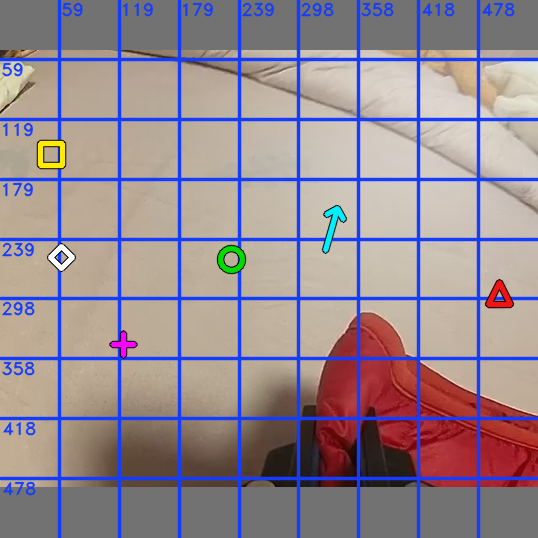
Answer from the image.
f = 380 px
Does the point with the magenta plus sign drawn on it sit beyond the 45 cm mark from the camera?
no
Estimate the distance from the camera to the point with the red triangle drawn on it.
~35.0 cm
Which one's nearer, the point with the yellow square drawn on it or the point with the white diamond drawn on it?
the point with the white diamond drawn on it
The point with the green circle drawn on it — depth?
~27.6 cm
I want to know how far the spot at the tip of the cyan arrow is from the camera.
~35.3 cm
